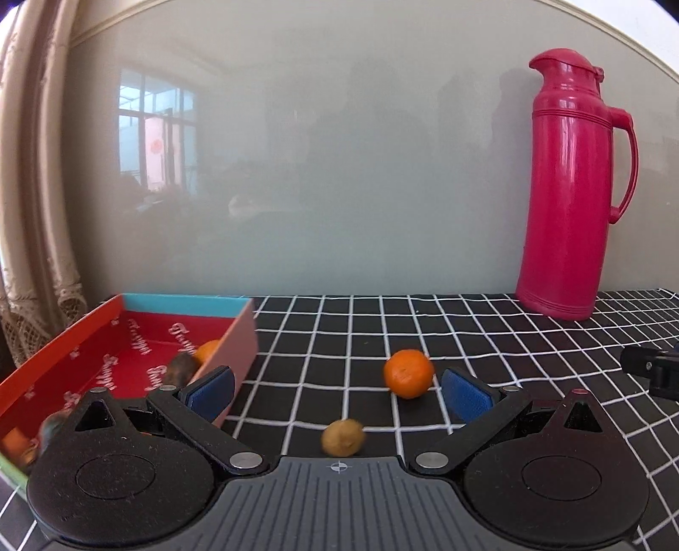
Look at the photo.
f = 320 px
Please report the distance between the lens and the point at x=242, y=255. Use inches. It's roughly 18.7 in from the lens.
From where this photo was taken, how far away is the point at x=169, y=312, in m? 0.302 m or so.
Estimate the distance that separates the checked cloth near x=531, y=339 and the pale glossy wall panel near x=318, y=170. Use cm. About 35.7 cm, straight-line.
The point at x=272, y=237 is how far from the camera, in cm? 46.3 cm from the camera.
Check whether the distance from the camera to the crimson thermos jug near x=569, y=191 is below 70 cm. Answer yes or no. yes
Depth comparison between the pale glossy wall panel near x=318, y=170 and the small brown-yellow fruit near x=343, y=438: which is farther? The pale glossy wall panel, by depth.
